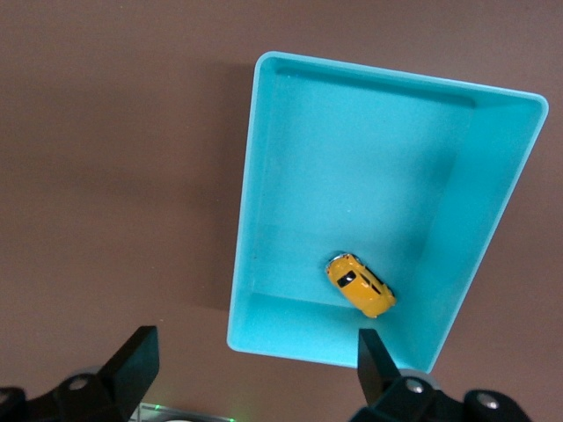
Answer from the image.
the on-screen vertical direction for getting the yellow beetle car to the turquoise bin @ [391, 167] is up
the way the turquoise bin @ [391, 167] has to move sideways to be horizontally centred in the shot: left.
